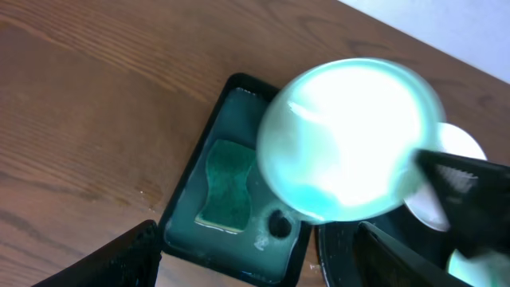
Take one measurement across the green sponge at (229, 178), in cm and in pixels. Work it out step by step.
Physical size ≈ 11.9 cm
Edges: (220, 229), (236, 143)
Apparent size = √((236 - 220)² + (229 - 143)²) = 87 px
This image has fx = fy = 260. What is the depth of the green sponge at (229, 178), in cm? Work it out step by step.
Depth = focal length · physical size / apparent size = 260 · 11.9 / 87 = 35.6 cm
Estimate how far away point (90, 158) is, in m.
0.345
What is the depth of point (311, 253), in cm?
38.0
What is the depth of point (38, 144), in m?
0.335
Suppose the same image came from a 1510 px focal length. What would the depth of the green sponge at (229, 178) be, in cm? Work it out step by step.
Depth = focal length · physical size / apparent size = 1510 · 11.9 / 87 = 206.5 cm
